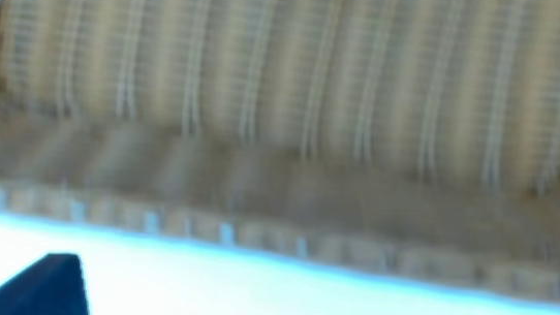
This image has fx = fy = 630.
The left/right displacement of the tan basket seen at 403,96 relative to the tool tip is 39 mm to the right.
Along the tool axis, the tan basket seen at 403,96 sits beyond the tool tip by 148 mm.
